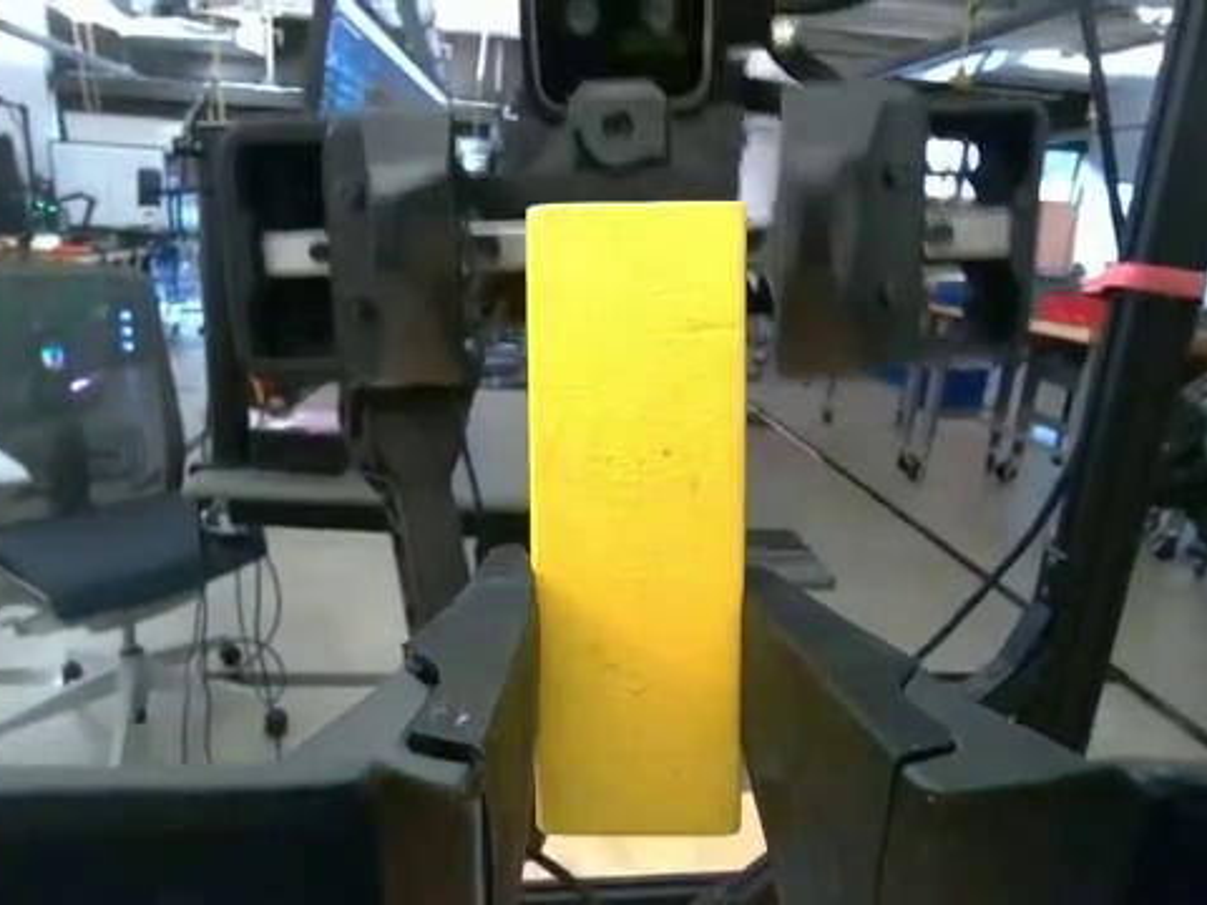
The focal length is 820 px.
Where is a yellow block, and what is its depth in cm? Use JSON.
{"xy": [634, 265], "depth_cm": 9.0}
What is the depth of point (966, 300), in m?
0.191
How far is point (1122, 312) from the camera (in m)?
0.427
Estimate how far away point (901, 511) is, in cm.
381.8
